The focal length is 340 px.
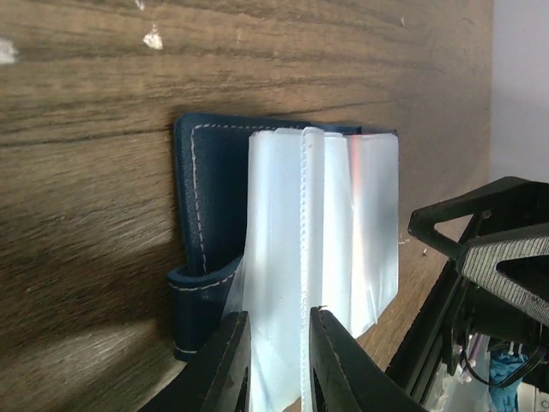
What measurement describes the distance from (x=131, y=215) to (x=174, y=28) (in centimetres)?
5.0

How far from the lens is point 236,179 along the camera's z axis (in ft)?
0.335

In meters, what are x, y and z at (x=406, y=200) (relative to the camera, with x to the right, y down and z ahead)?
(0.092, -0.006, 0.242)

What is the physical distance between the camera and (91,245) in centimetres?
7.4

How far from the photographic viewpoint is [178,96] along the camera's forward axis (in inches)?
3.53

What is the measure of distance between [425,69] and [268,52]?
0.197 m

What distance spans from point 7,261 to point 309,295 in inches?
2.96

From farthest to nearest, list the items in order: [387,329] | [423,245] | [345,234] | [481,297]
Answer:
[481,297] > [423,245] > [387,329] > [345,234]

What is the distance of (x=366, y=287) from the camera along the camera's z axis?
0.551 ft

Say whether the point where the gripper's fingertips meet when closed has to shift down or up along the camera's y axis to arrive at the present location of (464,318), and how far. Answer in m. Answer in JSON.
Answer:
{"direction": "down", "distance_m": 0.094}

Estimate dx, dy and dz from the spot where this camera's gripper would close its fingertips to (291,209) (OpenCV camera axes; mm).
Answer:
(3, -35, 1)

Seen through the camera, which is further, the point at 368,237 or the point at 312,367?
the point at 368,237

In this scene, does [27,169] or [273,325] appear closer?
[27,169]

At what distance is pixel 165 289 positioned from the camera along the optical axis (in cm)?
9.0

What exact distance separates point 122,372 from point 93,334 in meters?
0.014

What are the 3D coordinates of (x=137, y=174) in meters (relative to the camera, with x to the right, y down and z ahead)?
(-0.034, -0.008, 0.082)

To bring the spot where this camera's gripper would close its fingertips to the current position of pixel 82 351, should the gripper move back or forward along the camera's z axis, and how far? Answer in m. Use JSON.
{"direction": "back", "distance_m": 0.021}

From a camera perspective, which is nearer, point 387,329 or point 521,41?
point 387,329

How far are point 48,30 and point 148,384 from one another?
0.085 metres

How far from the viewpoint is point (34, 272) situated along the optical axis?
0.217ft

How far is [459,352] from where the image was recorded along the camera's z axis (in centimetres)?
35.9

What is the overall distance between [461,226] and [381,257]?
0.887 ft

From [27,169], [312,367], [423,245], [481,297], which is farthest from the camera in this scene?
[481,297]

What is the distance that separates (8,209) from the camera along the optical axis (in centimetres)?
6.2

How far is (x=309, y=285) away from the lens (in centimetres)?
10.3

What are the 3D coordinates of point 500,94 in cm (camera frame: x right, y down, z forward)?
(39.1, -20.1, 58.4)

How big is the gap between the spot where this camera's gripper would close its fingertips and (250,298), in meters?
0.013
